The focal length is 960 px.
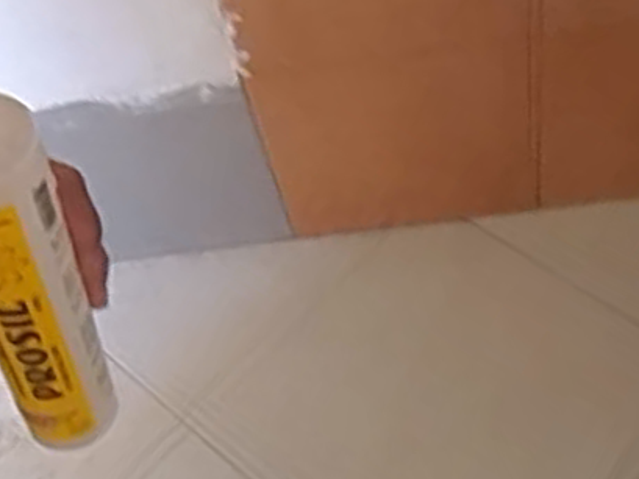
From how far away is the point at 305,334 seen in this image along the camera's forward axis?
1.234 metres

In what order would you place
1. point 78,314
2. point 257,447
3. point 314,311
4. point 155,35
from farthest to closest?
point 314,311 → point 257,447 → point 155,35 → point 78,314

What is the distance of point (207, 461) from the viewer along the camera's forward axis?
1.137 metres

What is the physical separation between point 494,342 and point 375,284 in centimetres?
17.7

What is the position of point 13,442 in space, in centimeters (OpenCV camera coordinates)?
(-37.1, 24.7, 118.8)

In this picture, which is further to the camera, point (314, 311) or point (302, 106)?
point (314, 311)

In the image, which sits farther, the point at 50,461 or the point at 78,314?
the point at 50,461

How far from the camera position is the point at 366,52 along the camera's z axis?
1.012m

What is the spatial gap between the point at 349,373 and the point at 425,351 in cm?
10.1

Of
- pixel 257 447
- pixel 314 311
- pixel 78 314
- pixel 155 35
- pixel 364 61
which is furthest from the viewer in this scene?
pixel 314 311

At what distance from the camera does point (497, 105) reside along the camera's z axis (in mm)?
1087

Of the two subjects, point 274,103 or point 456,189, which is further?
point 456,189

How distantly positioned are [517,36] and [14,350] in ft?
2.355

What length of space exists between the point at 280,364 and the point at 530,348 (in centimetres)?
31.4

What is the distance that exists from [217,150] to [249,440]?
35.1 centimetres

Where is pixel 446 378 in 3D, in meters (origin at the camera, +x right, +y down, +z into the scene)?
(0.158, 0.173, 1.177)

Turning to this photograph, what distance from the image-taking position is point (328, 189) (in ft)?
4.019

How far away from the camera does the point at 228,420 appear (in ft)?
3.822

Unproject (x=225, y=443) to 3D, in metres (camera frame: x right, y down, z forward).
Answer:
(-0.111, 0.244, 1.148)

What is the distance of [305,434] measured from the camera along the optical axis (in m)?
1.146

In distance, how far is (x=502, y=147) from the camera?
1.157 meters

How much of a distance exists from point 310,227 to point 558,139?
1.153 ft

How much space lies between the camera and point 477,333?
3.935 feet
